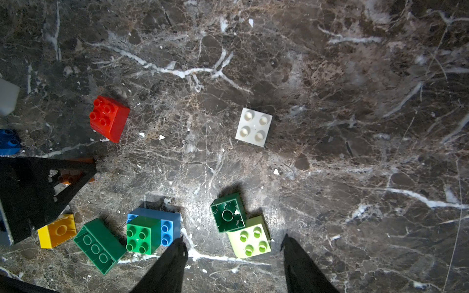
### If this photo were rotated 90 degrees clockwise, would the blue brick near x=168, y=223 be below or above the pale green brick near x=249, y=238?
Above.

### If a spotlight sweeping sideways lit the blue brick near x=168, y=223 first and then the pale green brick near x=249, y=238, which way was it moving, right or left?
Right.

